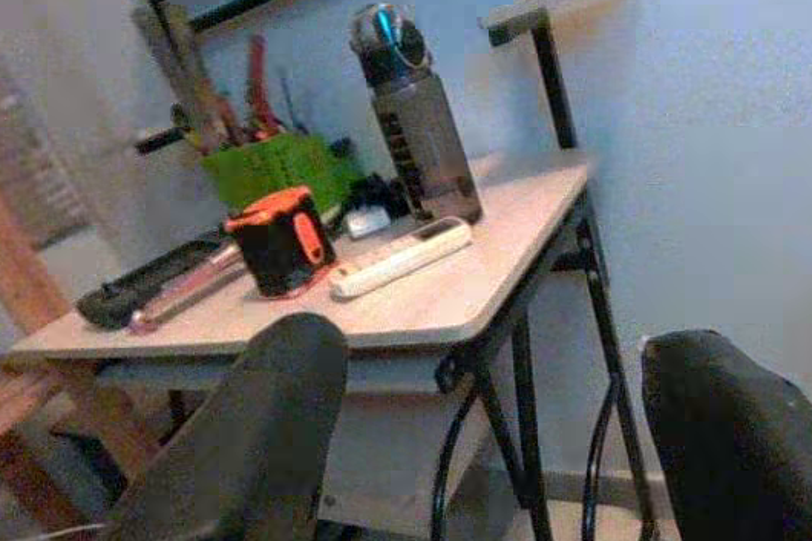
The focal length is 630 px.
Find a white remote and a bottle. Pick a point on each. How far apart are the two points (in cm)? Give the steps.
White remote: pixel (445, 236), depth ≈ 58.0 cm
Bottle: pixel (411, 103), depth ≈ 58.5 cm
Difference in the image plane ≈ 12.9 cm
Depth difference = 58.5 - 58.0 = 0.5 cm
Straight-line distance = √(difference in the image plane² + depth difference²) = √(12.9² + 0.5²) = 12.9 cm
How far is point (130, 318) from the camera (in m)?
0.71
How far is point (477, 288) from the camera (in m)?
0.50
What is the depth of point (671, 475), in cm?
9.1
